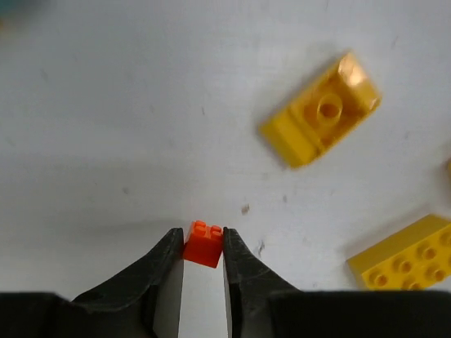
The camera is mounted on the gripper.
Which direction, left or right, would the orange-yellow lego at (344, 97) need to go to end up on the other side of the yellow brick at (423, 253) as seen by the camera?
a. left
b. right
b
Does a push to the right in the image carry the orange-yellow lego at (344, 97) toward or away from the yellow brick at (423, 253)?
a. toward
b. away from
a
